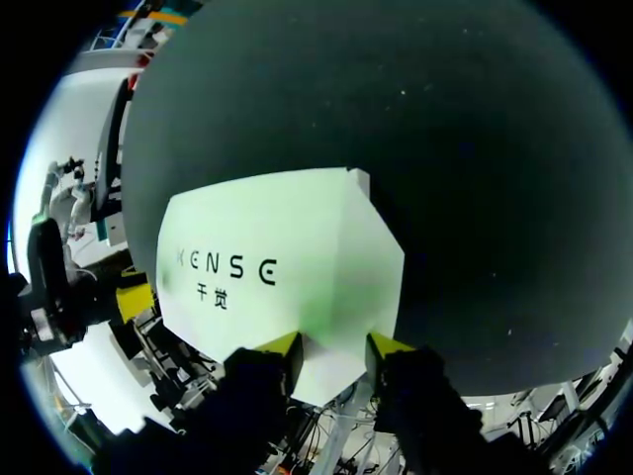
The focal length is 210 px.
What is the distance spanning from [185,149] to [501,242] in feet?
1.165

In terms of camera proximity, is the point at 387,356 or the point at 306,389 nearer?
the point at 387,356

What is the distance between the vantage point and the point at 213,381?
2208 millimetres

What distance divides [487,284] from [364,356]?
106 millimetres

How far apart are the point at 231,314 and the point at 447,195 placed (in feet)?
0.572

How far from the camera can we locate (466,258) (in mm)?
126

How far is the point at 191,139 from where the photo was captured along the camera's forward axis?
191 mm

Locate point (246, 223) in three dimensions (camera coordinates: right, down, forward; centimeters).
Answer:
(-5.6, -2.0, 12.9)

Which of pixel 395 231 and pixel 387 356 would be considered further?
pixel 395 231

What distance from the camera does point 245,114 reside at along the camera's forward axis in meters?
0.156

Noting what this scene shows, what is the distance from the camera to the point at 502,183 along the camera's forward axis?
101 mm

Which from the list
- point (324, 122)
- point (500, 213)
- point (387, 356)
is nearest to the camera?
point (387, 356)

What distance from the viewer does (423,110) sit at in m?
0.108

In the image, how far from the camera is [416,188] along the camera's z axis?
0.127 metres

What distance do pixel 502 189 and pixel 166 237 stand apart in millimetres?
310

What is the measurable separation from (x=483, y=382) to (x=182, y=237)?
1.123 feet

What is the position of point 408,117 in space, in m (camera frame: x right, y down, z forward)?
(0.054, -0.095, 0.113)

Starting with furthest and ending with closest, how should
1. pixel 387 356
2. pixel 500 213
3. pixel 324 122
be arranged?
pixel 324 122
pixel 500 213
pixel 387 356

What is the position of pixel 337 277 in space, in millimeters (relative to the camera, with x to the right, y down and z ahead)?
(4, 13, 111)

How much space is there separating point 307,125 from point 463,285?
0.173 m

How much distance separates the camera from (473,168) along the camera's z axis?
0.108 metres

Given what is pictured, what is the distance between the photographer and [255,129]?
157mm
